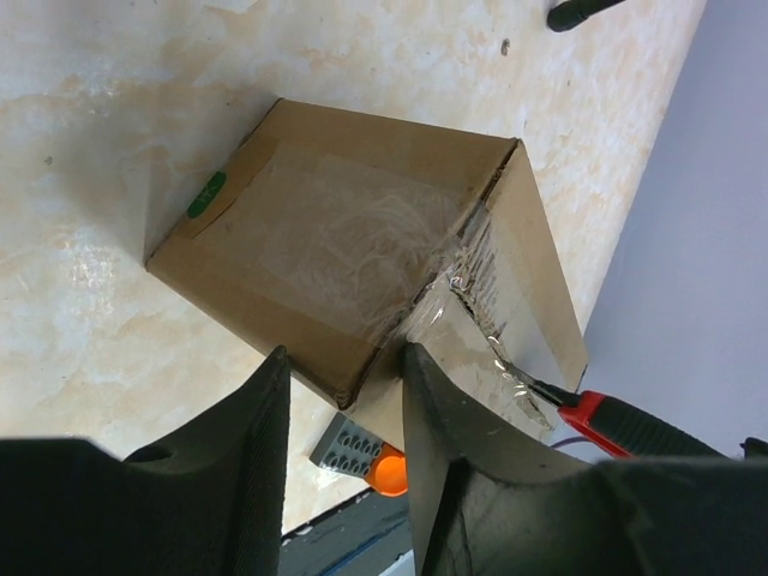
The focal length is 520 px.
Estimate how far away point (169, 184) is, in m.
0.204
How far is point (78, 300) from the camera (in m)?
0.195
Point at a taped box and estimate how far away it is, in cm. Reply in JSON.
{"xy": [360, 243], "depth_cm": 15.5}
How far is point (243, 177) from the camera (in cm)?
20.3
